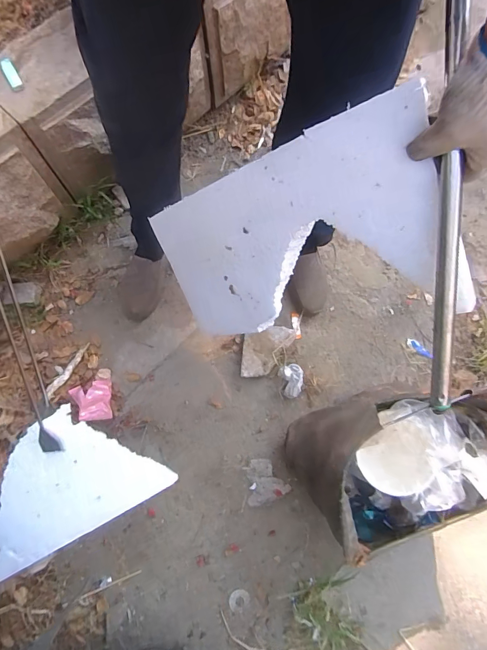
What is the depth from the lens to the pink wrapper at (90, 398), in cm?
92.1
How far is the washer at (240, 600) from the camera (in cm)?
78.4
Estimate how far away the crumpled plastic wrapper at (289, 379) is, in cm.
90.9
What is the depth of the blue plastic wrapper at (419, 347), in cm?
94.2
